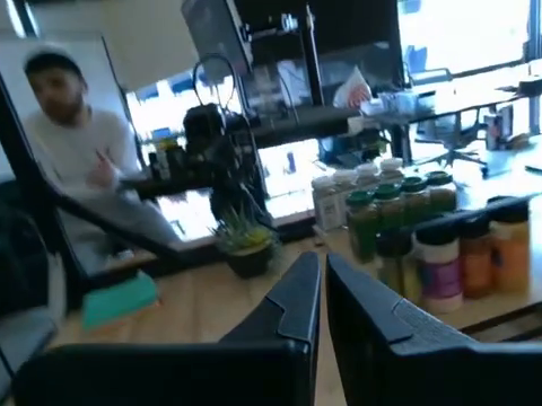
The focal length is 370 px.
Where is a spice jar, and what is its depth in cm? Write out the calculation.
Location: (510, 218)
Endpoints: (493, 248), (529, 246)
Apparent size = √((529 - 493)² + (248 - 246)²) = 36 px
Real size ≈ 4.3 cm
Depth = focal length × real size / apparent size = 370 × 4.3 / 36 = 44.2 cm
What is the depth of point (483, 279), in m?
0.43
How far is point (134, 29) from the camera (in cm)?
94.8
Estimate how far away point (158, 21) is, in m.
0.93
